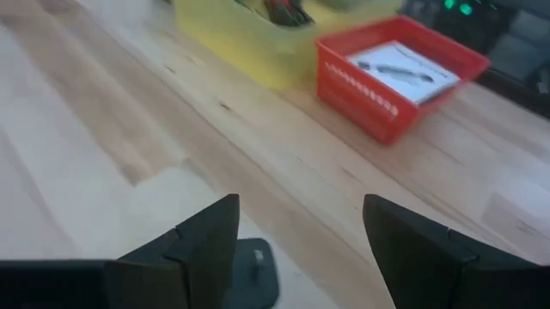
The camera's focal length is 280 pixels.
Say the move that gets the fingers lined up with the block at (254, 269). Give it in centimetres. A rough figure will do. 2 to the left, then 3 down
